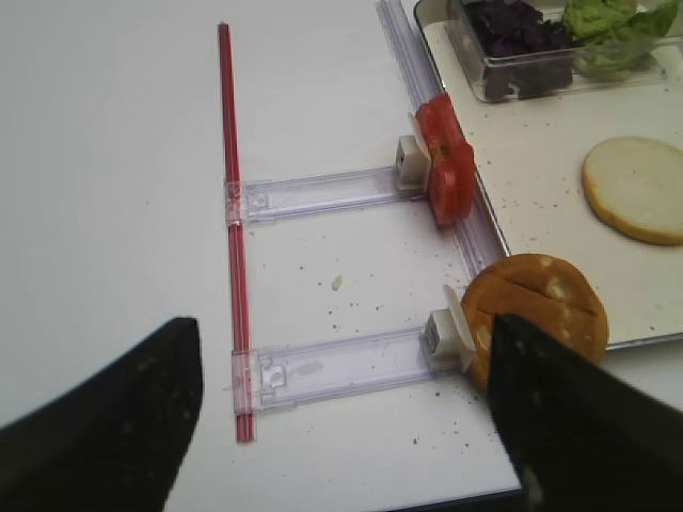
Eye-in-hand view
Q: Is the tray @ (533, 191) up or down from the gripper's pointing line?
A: down
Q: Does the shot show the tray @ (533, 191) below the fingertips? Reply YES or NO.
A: NO
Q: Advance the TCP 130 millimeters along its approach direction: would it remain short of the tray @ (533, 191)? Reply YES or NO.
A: YES
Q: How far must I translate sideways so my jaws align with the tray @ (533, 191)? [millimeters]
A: 148 to the right
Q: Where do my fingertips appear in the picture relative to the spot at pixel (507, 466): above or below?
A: above
